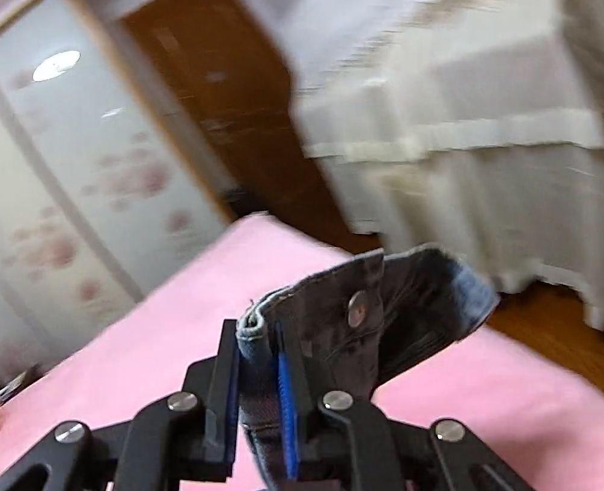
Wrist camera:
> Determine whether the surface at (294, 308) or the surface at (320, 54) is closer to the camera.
surface at (294, 308)
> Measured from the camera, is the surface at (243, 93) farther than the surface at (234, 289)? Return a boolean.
true
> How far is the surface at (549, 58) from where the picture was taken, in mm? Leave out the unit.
484
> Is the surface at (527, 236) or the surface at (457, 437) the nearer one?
surface at (457, 437)
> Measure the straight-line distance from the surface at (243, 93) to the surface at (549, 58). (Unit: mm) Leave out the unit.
2221
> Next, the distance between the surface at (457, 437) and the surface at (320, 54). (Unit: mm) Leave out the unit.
1506
